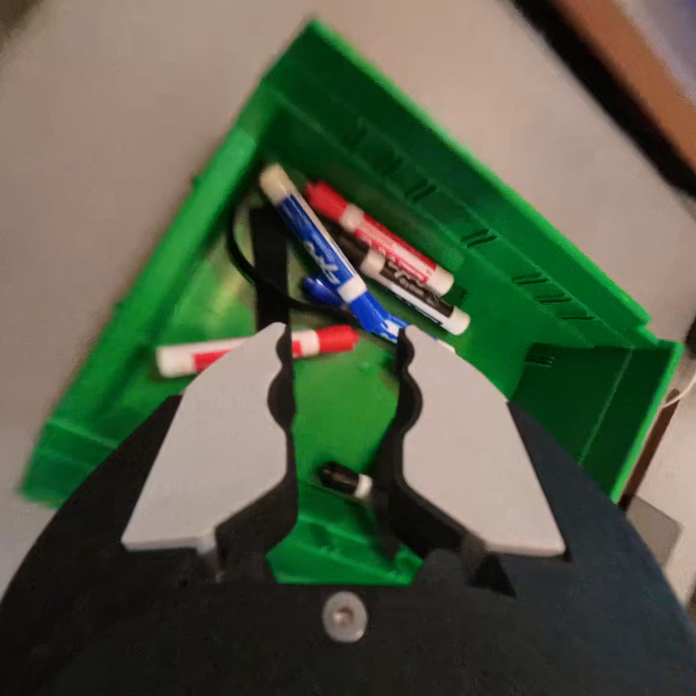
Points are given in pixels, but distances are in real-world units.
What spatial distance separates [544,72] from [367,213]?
0.685 feet

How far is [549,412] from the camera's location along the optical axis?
0.29 metres

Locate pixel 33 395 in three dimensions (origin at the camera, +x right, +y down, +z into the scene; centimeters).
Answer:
(-17.7, 2.7, 21.6)

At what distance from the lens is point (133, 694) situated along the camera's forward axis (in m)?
0.04

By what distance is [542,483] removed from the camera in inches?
2.91

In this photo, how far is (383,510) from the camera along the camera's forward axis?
0.25 metres

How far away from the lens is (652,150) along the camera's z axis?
0.38 meters

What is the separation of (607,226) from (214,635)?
425mm

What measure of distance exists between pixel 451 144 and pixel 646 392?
19.9 centimetres

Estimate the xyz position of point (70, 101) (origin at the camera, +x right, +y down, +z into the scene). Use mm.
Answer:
(-154, -136, 214)

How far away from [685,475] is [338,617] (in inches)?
20.93

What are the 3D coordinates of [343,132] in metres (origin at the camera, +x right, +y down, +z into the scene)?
(-0.002, -0.113, 0.203)

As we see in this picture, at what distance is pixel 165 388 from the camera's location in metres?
0.24

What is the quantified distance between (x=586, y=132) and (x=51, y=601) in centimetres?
44.1

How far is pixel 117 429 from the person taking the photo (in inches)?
7.75

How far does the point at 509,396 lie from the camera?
32.6cm

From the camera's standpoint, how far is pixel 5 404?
21.2 centimetres
